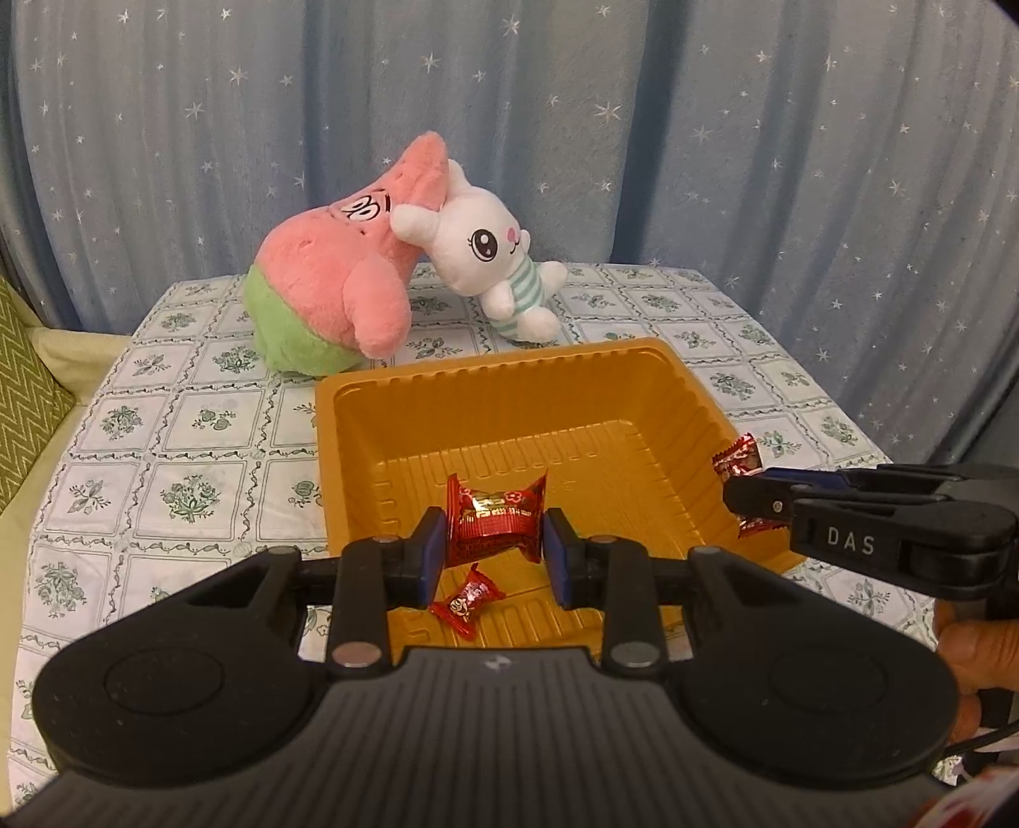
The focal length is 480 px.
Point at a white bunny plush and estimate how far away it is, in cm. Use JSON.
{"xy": [476, 245], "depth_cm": 39.5}
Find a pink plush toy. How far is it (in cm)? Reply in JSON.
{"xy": [327, 280], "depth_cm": 34.8}
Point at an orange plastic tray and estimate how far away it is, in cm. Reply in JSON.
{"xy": [624, 429], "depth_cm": 38.8}
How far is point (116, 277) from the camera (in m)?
0.772
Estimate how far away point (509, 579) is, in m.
0.282
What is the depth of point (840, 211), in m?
0.624
